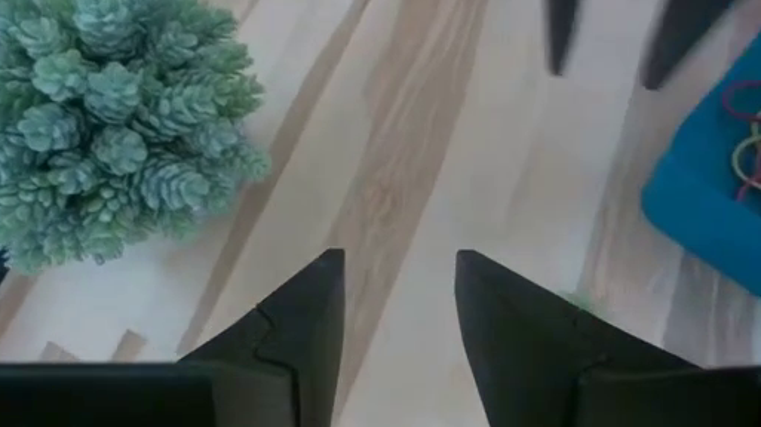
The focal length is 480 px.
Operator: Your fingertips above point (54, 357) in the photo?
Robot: Yep
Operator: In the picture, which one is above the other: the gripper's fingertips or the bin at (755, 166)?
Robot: The bin at (755, 166)
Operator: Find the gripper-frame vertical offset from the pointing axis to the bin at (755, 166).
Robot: Down: 2.3 centimeters
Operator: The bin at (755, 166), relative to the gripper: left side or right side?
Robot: right
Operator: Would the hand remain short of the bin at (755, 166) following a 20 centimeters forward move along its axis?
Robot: Nope
